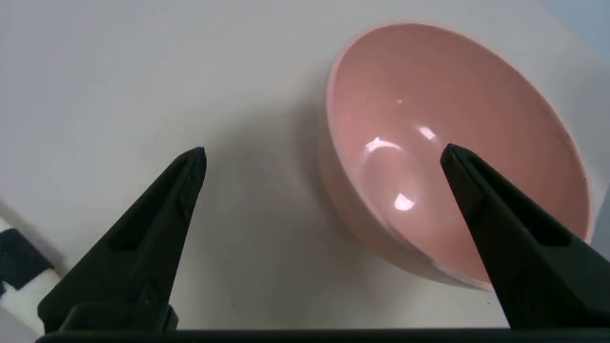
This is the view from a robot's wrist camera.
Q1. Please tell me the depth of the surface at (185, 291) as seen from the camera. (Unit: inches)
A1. About 6.4 inches.

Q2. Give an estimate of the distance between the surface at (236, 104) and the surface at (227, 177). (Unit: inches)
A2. About 2.4 inches.

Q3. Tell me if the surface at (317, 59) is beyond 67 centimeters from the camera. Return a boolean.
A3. False

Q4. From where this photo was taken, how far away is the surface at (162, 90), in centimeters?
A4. About 21.5 centimeters.

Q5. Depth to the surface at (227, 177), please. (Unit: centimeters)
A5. About 19.8 centimeters.

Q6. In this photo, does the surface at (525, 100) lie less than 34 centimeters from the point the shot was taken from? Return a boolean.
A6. True

